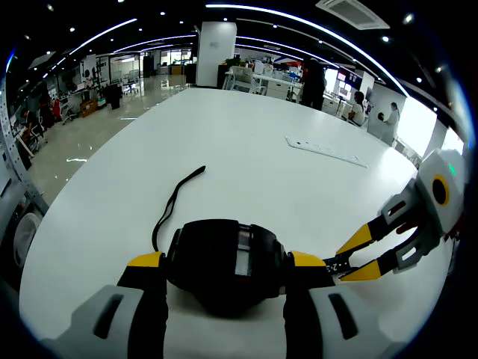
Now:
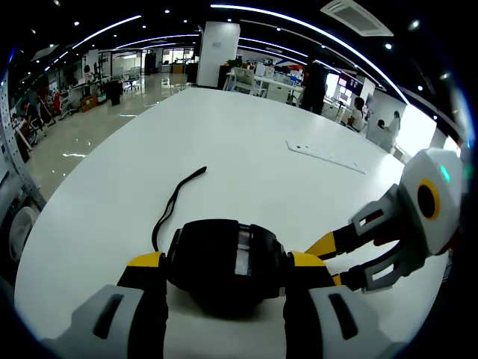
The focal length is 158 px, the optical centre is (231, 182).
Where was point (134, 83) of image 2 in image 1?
[133, 86]
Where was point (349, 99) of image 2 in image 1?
[348, 93]
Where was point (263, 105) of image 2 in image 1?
[262, 103]
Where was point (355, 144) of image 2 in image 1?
[357, 139]
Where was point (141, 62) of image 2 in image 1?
[139, 65]
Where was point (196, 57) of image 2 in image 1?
[194, 57]
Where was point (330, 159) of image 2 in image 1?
[331, 154]
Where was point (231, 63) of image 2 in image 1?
[230, 62]
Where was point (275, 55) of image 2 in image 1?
[272, 52]
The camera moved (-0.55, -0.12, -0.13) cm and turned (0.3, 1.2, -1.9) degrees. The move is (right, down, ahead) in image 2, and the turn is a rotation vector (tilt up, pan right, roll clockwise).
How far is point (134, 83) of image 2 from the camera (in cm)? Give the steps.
Same point in image 1: (133, 86)
Lens distortion: too large to triangulate
Estimated depth ≈ 356.2 cm
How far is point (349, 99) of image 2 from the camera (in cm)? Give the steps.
Same point in image 1: (348, 93)
Lens distortion: too large to triangulate
Estimated depth ≈ 250.6 cm
